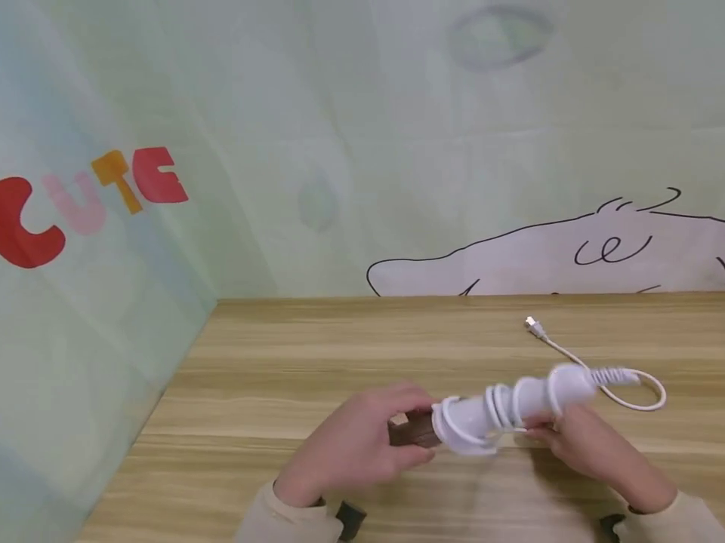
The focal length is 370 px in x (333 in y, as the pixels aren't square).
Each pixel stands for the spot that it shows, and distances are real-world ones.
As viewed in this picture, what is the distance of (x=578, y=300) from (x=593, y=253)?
0.333ft

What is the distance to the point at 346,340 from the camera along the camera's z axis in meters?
0.62

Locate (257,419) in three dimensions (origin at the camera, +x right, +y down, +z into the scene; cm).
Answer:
(-15.1, 23.6, 53.2)

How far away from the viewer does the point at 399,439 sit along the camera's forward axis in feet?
1.11

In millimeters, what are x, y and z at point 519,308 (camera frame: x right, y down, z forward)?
(276, 73, 647)

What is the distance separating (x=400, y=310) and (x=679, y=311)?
46.8cm

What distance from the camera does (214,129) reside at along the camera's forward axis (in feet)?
1.70

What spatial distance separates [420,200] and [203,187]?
34.0 cm

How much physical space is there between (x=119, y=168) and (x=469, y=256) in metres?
0.56

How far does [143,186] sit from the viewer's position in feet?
1.91

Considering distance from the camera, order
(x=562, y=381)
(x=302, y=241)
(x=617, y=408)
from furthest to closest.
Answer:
(x=302, y=241) → (x=617, y=408) → (x=562, y=381)

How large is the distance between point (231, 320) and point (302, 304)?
5.28 inches

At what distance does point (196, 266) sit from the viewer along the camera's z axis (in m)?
0.66

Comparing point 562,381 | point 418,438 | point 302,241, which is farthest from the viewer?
point 302,241

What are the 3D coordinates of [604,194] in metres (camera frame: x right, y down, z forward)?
(0.357, -0.127, 0.540)

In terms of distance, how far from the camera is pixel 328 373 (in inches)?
22.92

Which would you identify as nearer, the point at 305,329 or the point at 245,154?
the point at 245,154

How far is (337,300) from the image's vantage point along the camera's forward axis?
0.71 metres

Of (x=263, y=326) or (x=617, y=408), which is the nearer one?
(x=617, y=408)

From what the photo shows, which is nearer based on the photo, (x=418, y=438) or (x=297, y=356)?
(x=418, y=438)

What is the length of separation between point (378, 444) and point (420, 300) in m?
0.40

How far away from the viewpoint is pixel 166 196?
594 millimetres

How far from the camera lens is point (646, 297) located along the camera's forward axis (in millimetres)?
639
